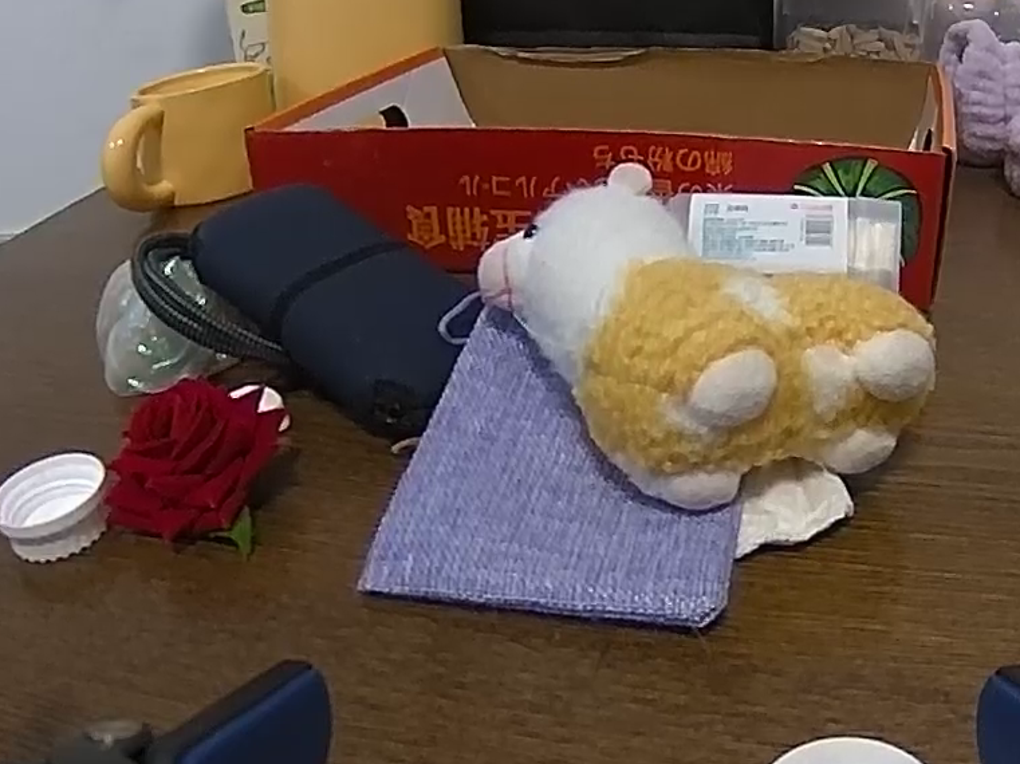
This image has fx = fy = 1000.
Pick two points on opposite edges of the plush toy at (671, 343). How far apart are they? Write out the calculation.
Physical size ≈ 13.6 cm
Opposite edges: (487, 251), (889, 453)
Size in the image = √((889 - 487)² + (453 - 251)²) = 450 px
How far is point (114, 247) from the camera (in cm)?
52.2
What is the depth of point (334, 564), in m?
0.268
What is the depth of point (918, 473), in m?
0.305
